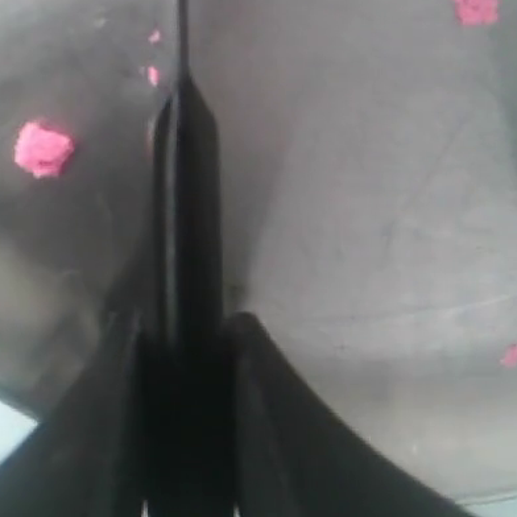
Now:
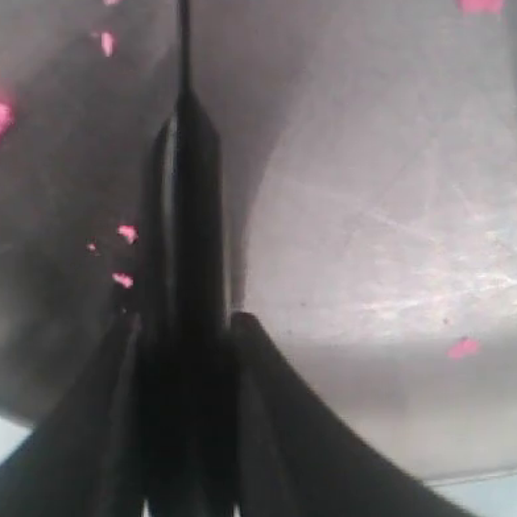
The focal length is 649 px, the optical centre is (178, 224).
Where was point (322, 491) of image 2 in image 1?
on the gripper
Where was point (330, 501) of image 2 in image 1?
on the gripper
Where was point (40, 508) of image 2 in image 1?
on the gripper
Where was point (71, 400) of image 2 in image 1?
on the gripper
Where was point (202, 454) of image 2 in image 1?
moved
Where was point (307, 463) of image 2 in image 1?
on the gripper
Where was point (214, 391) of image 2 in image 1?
moved
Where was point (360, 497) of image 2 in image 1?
on the gripper
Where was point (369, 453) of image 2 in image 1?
on the gripper
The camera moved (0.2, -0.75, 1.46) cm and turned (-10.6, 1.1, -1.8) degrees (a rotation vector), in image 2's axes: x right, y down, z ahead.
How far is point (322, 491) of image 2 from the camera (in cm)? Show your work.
In image 1: it moves with the camera, so can't triangulate
Estimated depth ≈ 7.2 cm
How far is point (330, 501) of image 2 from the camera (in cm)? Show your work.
In image 1: it moves with the camera, so can't triangulate
Estimated depth ≈ 7.0 cm
